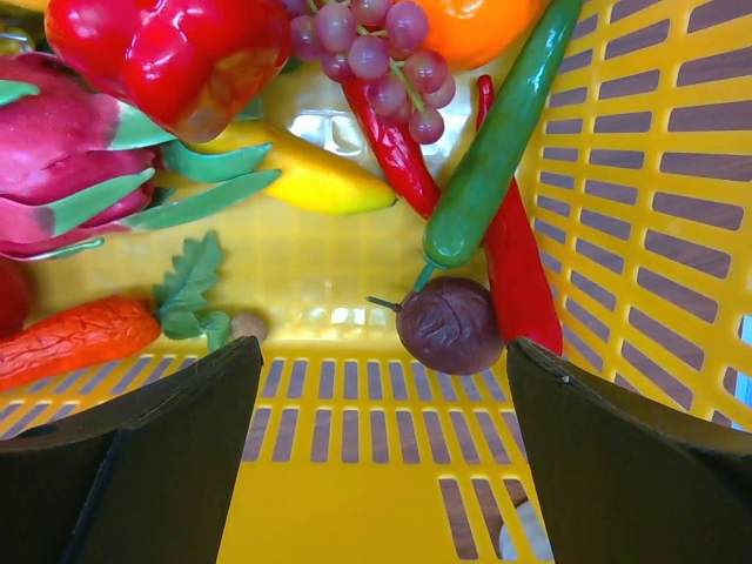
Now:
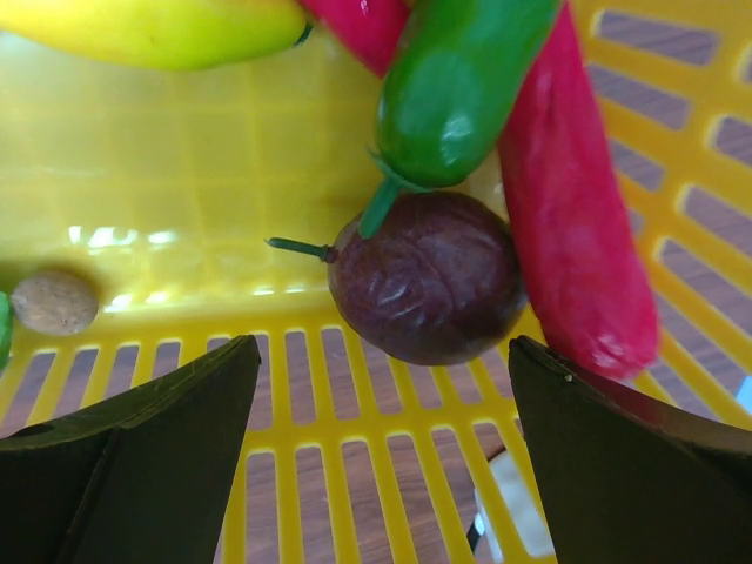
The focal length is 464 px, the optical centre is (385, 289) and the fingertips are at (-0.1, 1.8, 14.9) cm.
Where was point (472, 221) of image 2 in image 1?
[470, 288]
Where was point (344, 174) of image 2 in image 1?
[407, 270]
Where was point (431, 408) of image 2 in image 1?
[450, 400]
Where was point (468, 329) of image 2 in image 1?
[469, 345]
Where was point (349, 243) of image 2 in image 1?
[408, 299]
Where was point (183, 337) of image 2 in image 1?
[309, 358]
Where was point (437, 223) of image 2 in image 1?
[453, 288]
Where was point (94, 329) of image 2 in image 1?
[262, 348]
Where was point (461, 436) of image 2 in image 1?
[467, 417]
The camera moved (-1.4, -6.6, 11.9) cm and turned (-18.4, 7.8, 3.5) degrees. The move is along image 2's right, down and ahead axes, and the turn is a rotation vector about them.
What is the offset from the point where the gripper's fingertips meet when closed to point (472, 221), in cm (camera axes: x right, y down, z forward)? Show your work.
Match in image 1: (470, 288)
Lens distortion: small
Corrected for the turn = (470, 288) rotated by (18.4, -7.8, -3.5) degrees = (403, 131)
Parallax in y = 131 - 221 = -90 px
Pixels from centre = 131 - 289 = -158 px
Depth = (focal length × move down - pixels from centre × move ahead) / parallax = (464 × (-6.6) - (-158) × 11.9) / (-90) = (-3062.4 - (-1880.2)) / (-90) = -1182.2 / (-90) = 13.1 cm
Right of the camera = (x - centre x) × depth / focal length = (472 - 385) × 13.1 / 464 = 2.5 cm
Down from the camera = (y - centre y) × depth / focal length = (221 - 289) × 13.1 / 464 = -1.9 cm
Offset = (right, down, depth) - fingertips = (2.5, -1.9, 13.1) - (-0.1, 1.8, 14.9) = (2.6, -3.7, -1.8) cm
Is that point where the fingertips would close? no
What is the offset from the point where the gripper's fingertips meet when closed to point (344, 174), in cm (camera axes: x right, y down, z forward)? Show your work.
Match in image 1: (407, 270)
Lens distortion: small
Corrected for the turn = (407, 270) rotated by (18.4, -7.8, -3.5) degrees = (336, 113)
Parallax in y = 113 - 174 = -61 px
Pixels from centre = 113 - 289 = -176 px
Depth = (focal length × move down - pixels from centre × move ahead) / parallax = (464 × (-6.6) - (-176) × 11.9) / (-61) = (-3062.4 - (-2094.4)) / (-61) = -968 / (-61) = 15.9 cm
Right of the camera = (x - centre x) × depth / focal length = (344 - 385) × 15.9 / 464 = -1.4 cm
Down from the camera = (y - centre y) × depth / focal length = (174 - 289) × 15.9 / 464 = -3.9 cm
Offset = (right, down, depth) - fingertips = (-1.4, -3.9, 15.9) - (-0.1, 1.8, 14.9) = (-1.3, -5.7, 1.0) cm
Is that point where the fingertips would close? no
